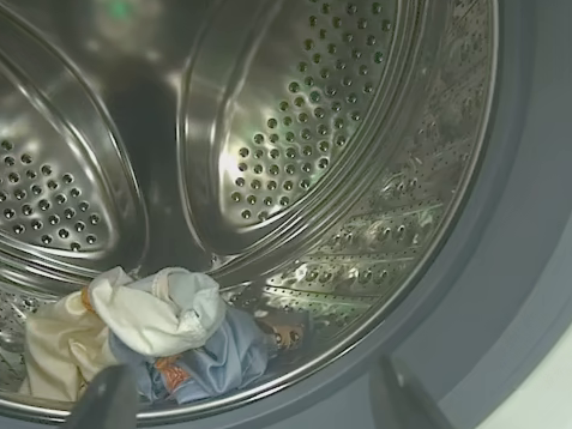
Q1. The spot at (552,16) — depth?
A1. 0.184 metres

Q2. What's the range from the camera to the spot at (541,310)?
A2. 0.213 metres

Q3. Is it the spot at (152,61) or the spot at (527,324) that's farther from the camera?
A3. the spot at (152,61)

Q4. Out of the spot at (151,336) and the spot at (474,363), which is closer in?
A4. the spot at (474,363)

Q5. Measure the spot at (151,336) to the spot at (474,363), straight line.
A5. 0.151 metres

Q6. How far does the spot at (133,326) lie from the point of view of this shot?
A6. 0.285 metres

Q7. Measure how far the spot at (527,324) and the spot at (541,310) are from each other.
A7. 0.007 metres

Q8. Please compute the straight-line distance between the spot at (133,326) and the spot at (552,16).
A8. 0.216 metres

